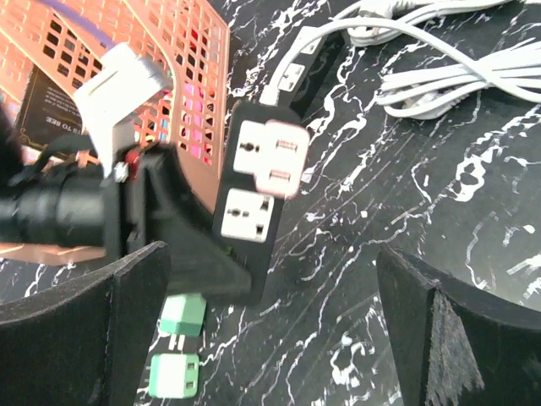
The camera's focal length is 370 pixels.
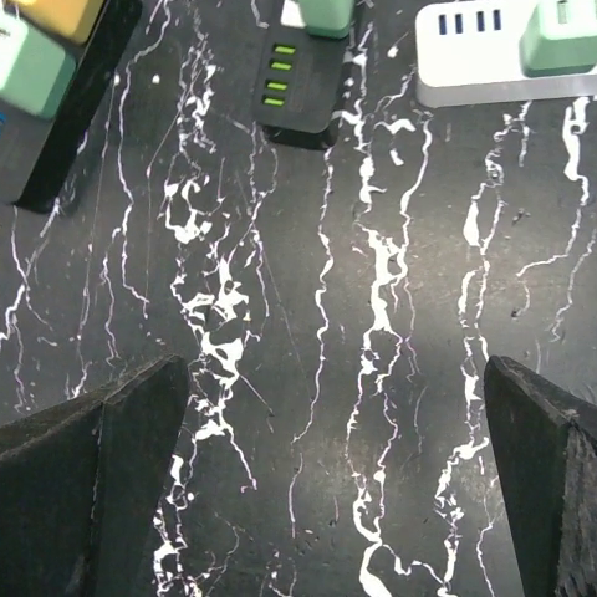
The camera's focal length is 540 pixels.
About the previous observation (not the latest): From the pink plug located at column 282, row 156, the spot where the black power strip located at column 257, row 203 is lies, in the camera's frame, 1.9 cm to the left, 2.8 cm down and 3.6 cm forward.
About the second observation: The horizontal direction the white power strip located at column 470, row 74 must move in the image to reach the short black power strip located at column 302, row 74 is left.
